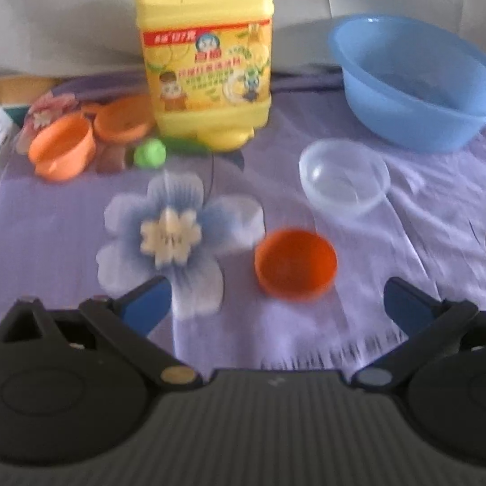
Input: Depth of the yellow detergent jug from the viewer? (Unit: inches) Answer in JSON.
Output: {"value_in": 12.7}
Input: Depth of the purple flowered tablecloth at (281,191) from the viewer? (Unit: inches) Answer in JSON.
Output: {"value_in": 13.8}
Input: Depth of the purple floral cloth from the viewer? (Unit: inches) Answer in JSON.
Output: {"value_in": 12.8}
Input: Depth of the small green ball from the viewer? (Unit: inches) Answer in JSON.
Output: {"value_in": 14.0}
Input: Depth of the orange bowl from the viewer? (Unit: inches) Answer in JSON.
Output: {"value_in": 11.0}
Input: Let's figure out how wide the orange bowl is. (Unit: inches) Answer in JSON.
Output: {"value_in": 2.6}
